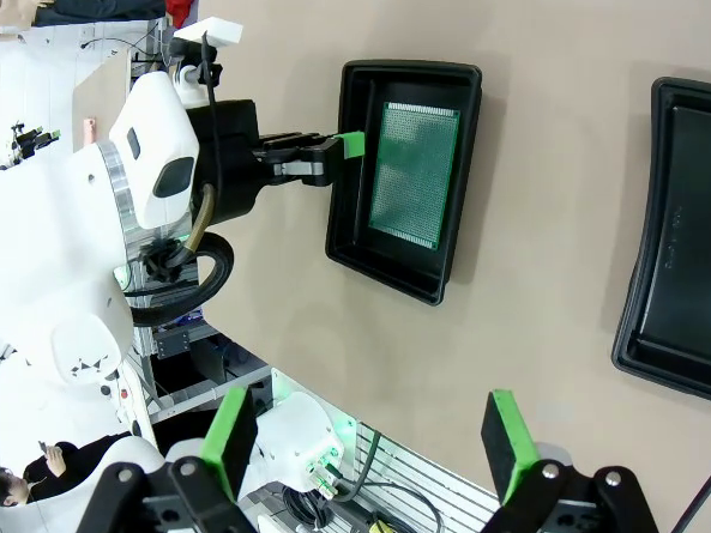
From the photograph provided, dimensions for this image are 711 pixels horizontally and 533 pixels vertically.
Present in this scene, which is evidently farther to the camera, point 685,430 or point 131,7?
point 131,7

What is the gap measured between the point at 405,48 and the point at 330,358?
1.140ft

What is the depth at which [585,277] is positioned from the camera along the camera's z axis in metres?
0.280

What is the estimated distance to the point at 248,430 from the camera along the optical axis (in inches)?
4.89

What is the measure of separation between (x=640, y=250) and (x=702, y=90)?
109 mm

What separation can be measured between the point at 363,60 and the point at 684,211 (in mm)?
279

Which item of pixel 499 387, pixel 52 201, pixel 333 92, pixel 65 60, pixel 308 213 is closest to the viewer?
pixel 52 201

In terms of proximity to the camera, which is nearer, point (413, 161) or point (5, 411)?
point (413, 161)

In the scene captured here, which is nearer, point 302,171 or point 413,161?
point 302,171

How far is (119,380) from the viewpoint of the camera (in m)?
1.819

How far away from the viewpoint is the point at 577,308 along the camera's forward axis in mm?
288

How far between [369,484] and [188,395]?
6.779ft

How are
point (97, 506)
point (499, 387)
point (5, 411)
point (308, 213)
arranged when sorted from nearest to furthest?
point (97, 506)
point (499, 387)
point (308, 213)
point (5, 411)

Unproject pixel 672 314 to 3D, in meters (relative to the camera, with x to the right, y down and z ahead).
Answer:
(0.216, 0.031, 0.235)

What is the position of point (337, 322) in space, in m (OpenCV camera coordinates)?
(-0.020, 0.063, 0.477)

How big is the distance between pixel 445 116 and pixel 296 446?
1.927ft

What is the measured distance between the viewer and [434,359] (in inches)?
15.42

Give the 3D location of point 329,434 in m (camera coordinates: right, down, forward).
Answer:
(-0.048, 0.300, 0.726)

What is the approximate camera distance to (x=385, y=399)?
44.7cm

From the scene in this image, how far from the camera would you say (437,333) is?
0.383 m

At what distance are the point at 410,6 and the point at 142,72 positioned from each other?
307.6 cm

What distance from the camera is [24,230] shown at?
189 millimetres

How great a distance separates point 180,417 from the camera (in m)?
2.064
